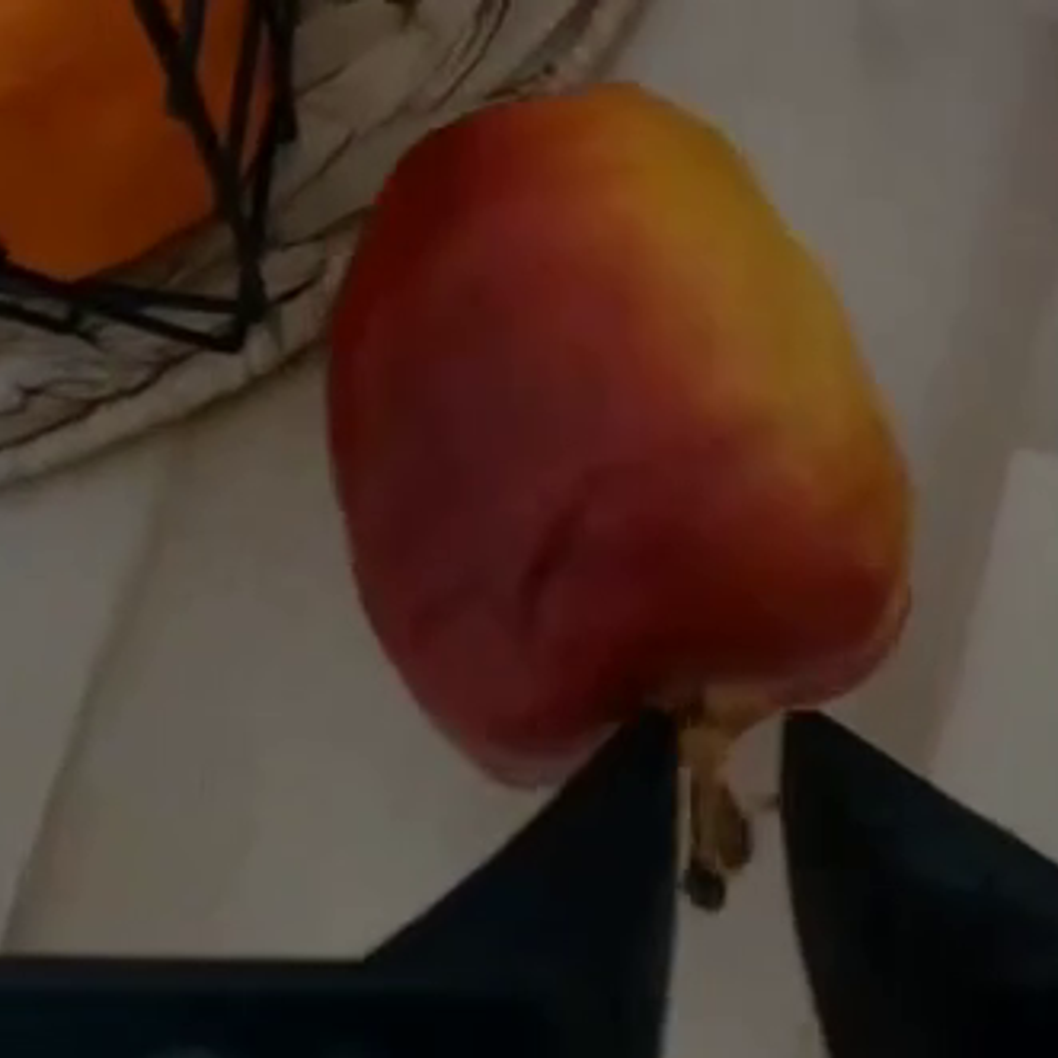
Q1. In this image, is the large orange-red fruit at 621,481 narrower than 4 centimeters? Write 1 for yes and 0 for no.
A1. 0

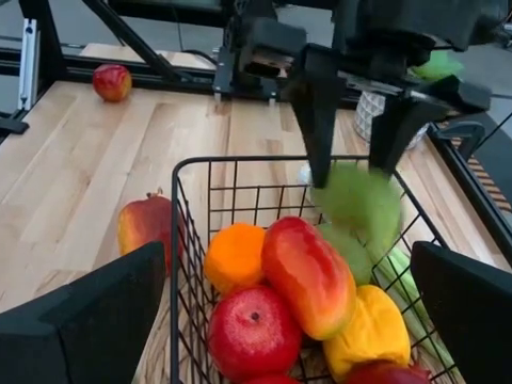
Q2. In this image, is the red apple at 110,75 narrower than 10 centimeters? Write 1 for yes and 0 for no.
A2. 1

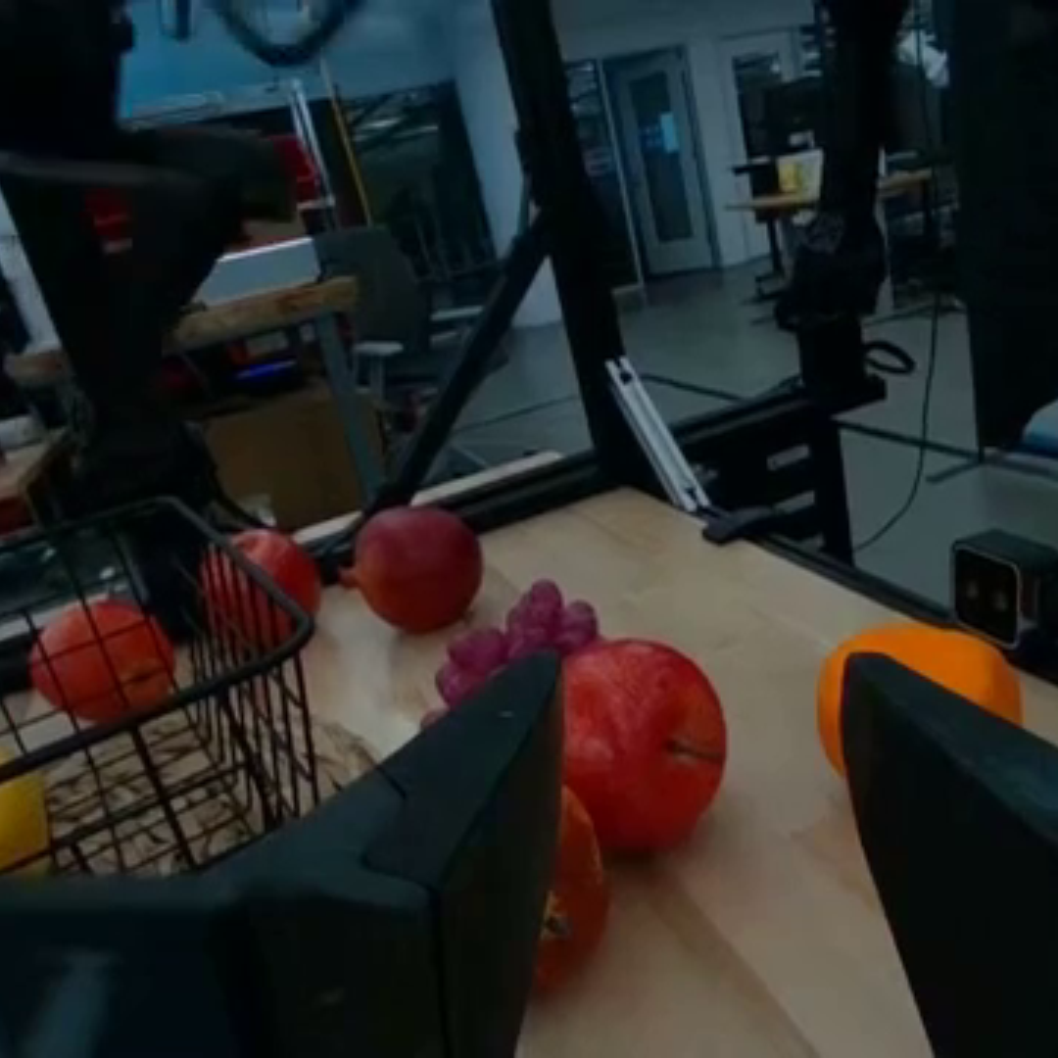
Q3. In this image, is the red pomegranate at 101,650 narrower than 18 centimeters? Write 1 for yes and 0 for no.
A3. 1

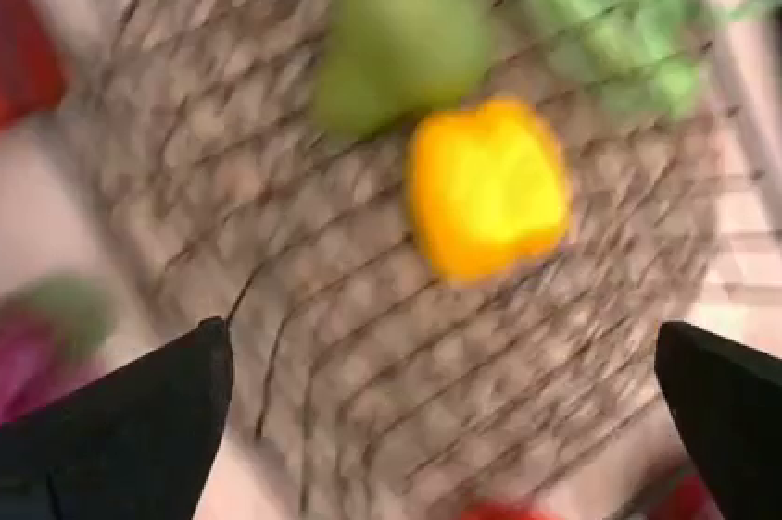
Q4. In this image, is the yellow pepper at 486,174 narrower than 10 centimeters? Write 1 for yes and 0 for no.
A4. 1

